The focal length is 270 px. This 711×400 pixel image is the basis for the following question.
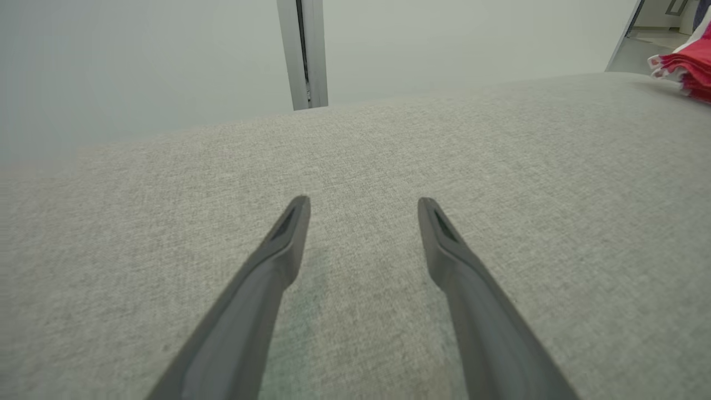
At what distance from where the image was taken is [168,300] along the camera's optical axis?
0.105 meters

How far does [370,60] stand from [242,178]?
0.500m

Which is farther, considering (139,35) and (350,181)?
(139,35)

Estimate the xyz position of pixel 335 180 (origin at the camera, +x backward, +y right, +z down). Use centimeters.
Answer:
(-16.6, -1.2, -0.7)

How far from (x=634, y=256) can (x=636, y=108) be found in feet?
0.837

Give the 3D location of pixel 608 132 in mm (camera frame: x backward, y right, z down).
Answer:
(-225, 217, -51)

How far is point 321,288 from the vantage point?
0.361ft

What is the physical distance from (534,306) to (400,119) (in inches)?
6.86

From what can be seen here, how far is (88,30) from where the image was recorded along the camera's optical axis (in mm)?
379

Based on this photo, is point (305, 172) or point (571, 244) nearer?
point (571, 244)

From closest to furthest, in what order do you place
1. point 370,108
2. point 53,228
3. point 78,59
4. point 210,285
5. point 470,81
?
point 210,285 → point 53,228 → point 370,108 → point 78,59 → point 470,81

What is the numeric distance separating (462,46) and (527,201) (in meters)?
0.620

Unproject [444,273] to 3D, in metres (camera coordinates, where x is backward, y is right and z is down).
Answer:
(-0.078, 0.025, 0.024)

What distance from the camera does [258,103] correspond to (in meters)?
0.538

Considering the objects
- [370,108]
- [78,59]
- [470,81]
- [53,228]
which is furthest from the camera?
[470,81]

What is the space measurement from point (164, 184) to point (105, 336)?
9.5cm

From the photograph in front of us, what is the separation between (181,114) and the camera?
49.7cm

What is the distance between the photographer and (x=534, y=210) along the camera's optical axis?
5.75 inches

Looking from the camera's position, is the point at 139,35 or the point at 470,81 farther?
the point at 470,81

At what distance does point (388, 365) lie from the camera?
8.9 centimetres

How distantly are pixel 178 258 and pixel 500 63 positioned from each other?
83.8cm

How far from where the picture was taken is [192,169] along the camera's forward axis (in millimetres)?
177

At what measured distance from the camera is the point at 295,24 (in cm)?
48.6
